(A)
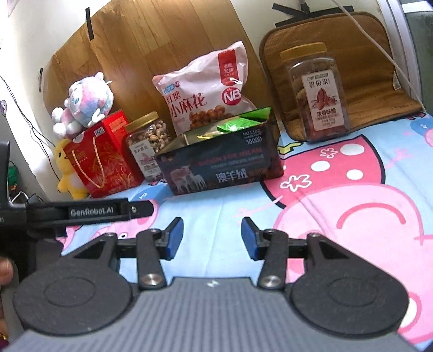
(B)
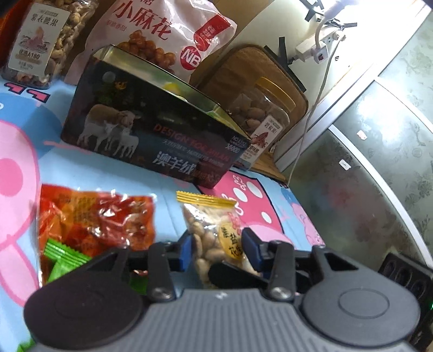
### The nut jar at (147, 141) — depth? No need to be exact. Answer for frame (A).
Somewhere near 0.44 m.

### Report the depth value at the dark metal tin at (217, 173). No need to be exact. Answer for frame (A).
Estimated at 0.32 m.

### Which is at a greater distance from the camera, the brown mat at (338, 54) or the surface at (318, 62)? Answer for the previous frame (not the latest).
The farther one is the brown mat at (338, 54).

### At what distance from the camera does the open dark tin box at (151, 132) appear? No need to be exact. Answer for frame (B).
Close to 0.18 m.

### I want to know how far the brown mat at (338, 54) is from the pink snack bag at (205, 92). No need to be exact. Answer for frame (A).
About 0.34 m.

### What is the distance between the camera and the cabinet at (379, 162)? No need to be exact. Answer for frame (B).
Around 0.48 m.

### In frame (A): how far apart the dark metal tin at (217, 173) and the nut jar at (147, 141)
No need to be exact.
0.21 m or so.

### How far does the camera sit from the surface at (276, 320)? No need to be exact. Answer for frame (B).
Approximately 0.05 m.

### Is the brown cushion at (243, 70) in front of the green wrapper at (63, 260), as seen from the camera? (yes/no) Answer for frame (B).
no

